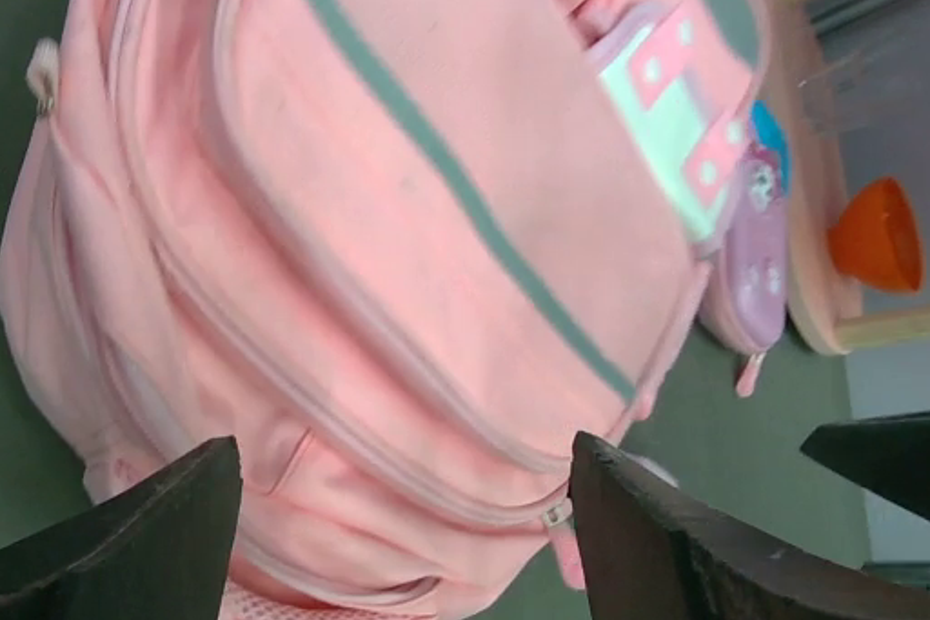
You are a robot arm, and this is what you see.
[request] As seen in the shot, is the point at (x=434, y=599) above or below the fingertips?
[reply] below
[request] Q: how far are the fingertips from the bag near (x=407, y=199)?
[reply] approx 10 centimeters
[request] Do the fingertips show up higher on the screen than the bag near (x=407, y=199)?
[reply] no
